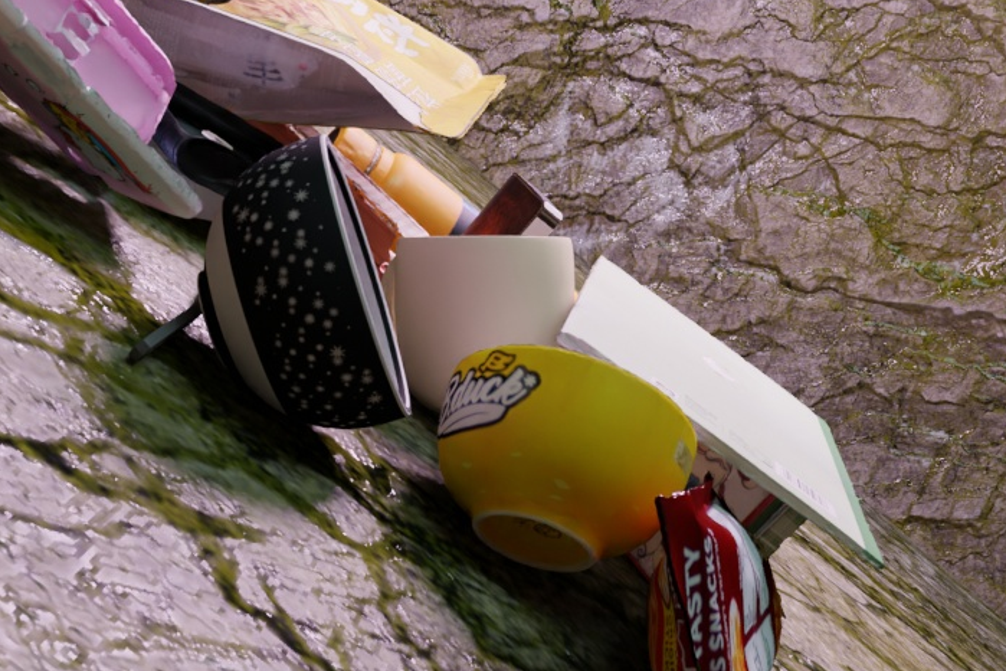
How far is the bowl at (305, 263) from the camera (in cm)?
54.0
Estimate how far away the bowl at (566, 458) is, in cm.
59.2
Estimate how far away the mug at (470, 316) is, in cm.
73.1
